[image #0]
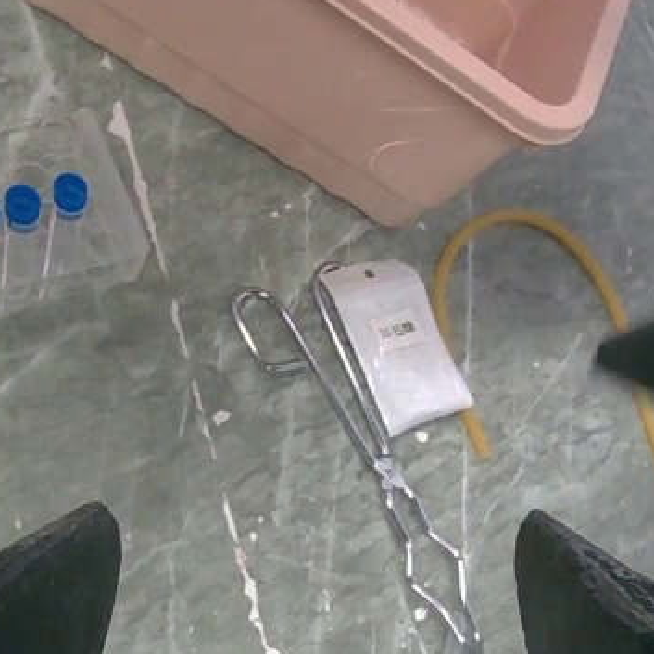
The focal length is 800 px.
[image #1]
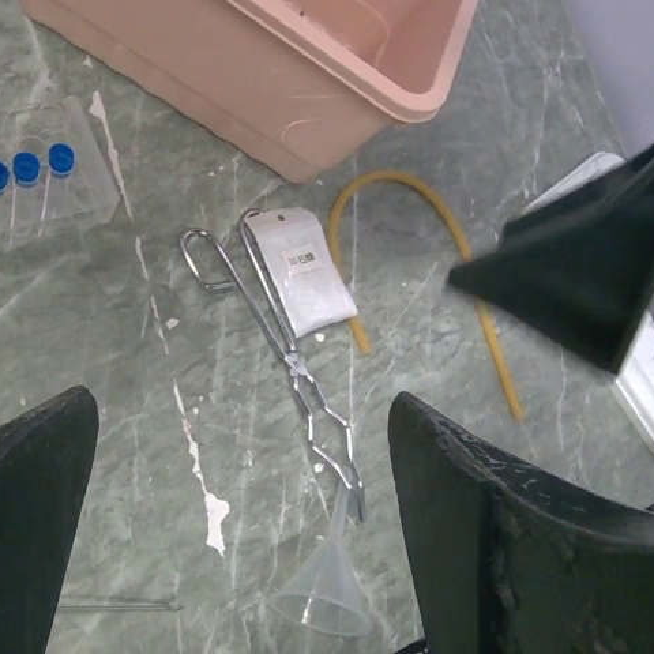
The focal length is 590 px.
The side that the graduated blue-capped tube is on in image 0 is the left.
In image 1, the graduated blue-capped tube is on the left.
